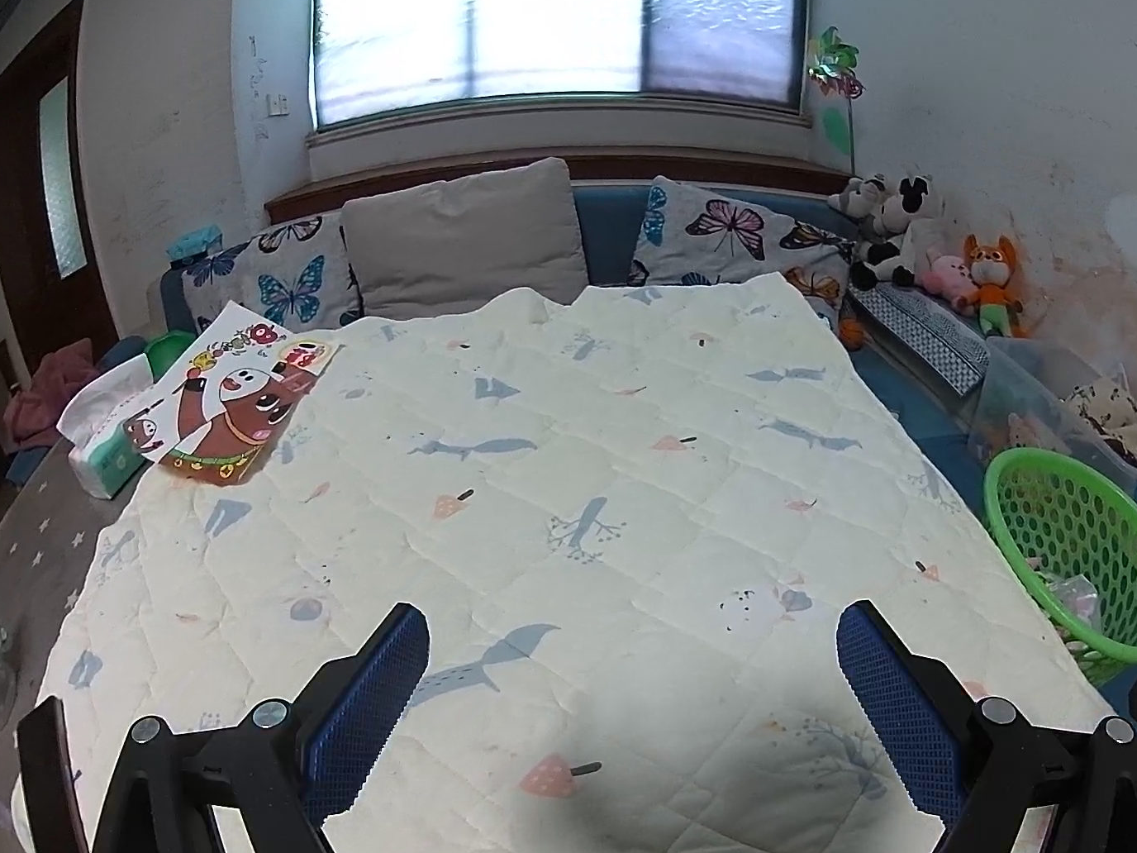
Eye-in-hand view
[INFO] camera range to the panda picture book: 16.1 inches
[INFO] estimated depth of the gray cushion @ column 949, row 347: 39.4 inches
